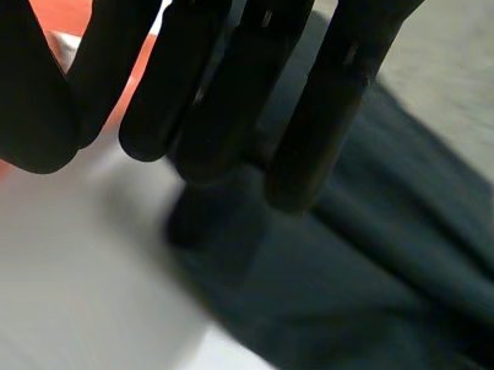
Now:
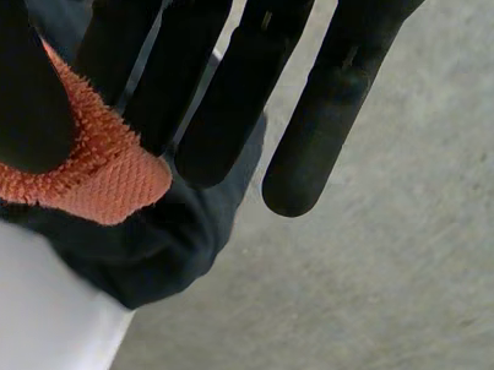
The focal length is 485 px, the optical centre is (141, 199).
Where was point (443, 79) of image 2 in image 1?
out of view
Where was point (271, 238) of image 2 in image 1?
hidden
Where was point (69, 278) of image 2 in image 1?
out of view
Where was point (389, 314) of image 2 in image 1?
out of view
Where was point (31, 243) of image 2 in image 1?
out of view
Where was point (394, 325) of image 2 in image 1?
out of view
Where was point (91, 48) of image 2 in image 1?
on the gripper
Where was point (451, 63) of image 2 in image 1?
out of view
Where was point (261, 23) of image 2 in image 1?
on the gripper
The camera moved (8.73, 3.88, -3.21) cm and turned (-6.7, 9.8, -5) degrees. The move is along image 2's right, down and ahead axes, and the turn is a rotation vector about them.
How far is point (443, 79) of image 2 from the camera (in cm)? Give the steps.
Match in image 1: out of view, so can't triangulate
Depth ≈ 56.5 cm
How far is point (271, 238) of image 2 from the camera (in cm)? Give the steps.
Match in image 1: hidden, so can't triangulate
Depth ≈ 77.7 cm
